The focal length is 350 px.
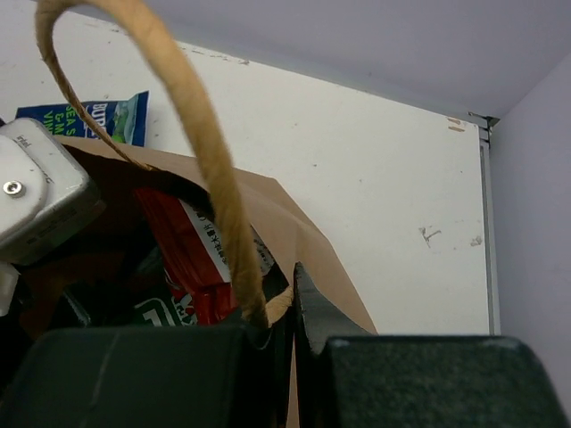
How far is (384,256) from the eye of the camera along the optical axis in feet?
1.66

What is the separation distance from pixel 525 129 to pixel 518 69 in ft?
0.33

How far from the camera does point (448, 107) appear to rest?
66.3 cm

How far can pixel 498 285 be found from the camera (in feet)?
1.83

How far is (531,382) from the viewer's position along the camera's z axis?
0.03 m

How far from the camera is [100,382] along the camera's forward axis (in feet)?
0.10

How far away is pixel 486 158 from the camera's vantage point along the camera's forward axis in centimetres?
63.8

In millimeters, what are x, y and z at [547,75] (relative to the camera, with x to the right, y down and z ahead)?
(425, -241, 579)

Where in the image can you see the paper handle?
(210,169)

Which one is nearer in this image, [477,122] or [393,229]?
[393,229]

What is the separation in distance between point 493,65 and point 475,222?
10.71 inches

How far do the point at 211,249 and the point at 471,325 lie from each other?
0.43m

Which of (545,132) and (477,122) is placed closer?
(545,132)

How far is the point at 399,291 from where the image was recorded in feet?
1.60

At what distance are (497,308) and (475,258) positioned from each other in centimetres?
7.9

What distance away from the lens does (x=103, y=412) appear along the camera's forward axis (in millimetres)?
29

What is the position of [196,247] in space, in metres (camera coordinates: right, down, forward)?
(-0.055, 0.016, 0.200)

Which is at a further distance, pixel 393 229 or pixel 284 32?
pixel 284 32
